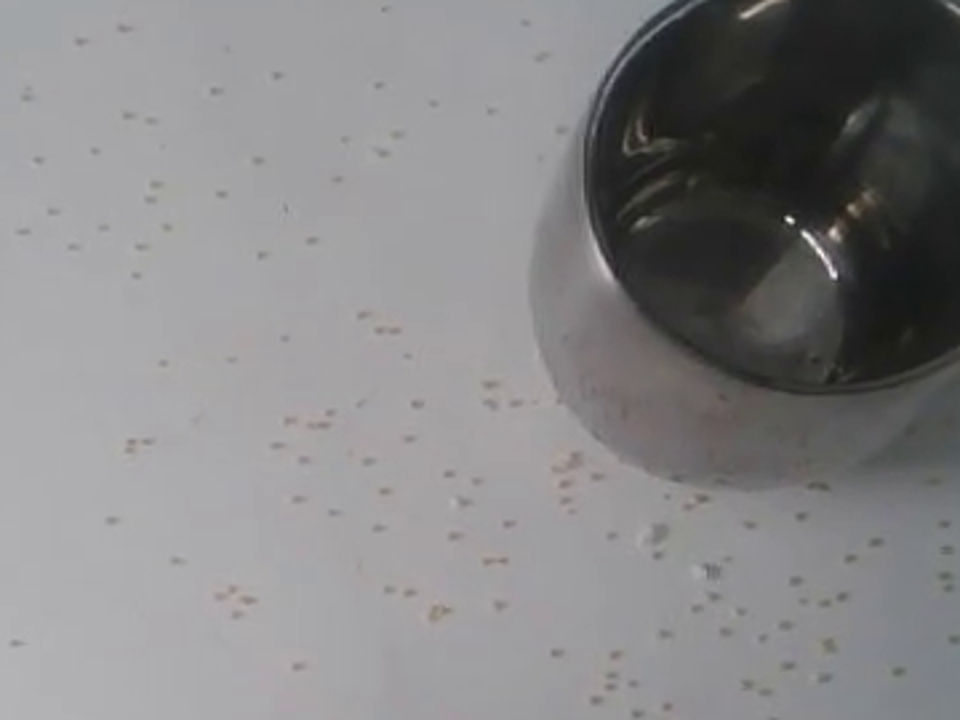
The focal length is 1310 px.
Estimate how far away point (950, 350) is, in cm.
18.9
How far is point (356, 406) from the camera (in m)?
0.271
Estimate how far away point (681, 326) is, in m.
0.261
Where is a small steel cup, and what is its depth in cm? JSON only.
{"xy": [801, 209], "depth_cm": 25.6}
